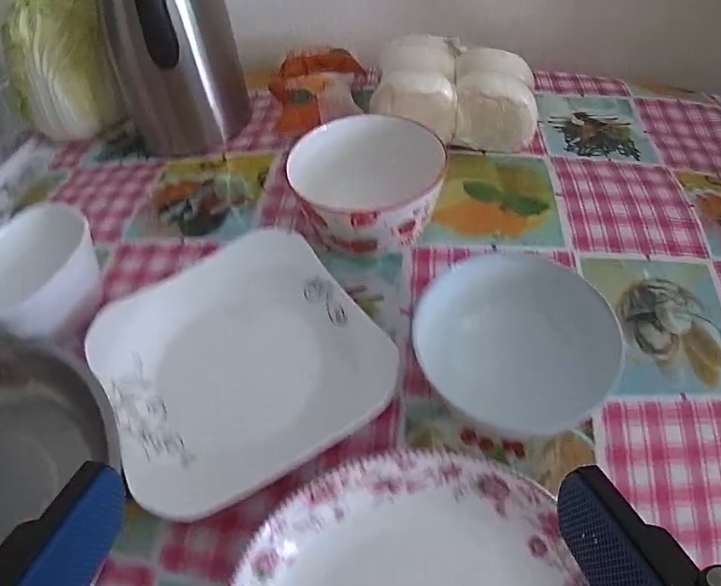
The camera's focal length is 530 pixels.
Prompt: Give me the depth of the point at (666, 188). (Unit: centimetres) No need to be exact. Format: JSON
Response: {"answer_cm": 41}

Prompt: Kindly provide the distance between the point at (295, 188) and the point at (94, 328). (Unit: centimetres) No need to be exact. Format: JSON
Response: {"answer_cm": 17}

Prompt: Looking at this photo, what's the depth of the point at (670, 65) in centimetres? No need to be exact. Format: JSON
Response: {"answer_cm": 55}

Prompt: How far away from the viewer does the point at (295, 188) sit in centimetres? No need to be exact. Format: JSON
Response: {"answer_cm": 34}

